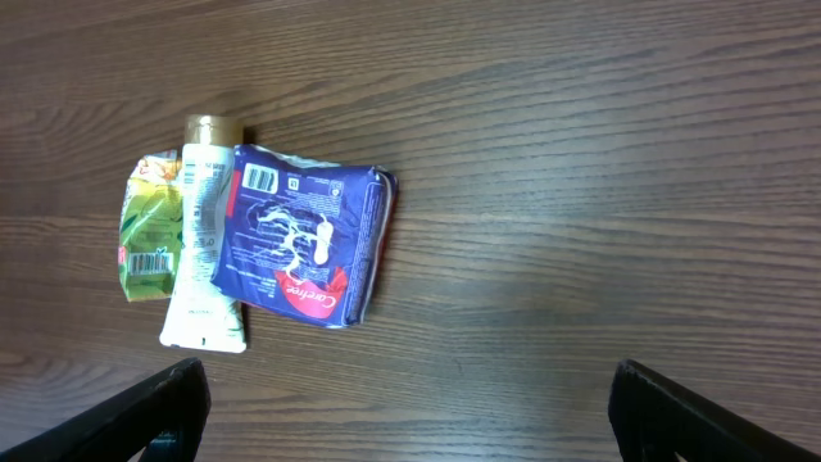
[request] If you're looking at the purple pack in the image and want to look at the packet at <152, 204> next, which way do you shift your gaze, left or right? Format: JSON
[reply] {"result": "left"}
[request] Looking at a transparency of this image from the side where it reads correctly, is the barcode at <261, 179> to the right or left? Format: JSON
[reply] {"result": "left"}
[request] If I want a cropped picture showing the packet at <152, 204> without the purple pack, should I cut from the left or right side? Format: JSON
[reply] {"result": "right"}
